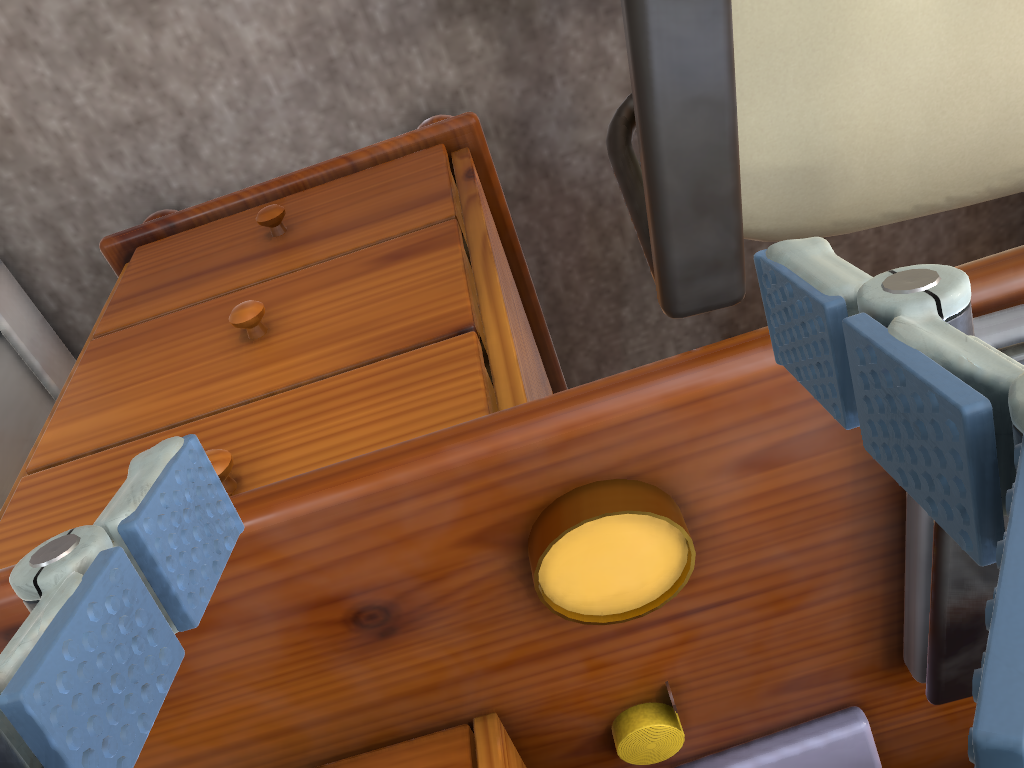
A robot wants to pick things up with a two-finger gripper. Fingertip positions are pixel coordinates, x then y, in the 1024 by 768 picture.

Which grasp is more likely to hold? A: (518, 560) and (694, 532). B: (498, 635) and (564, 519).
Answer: A

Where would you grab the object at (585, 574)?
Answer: [[521, 567], [694, 519]]

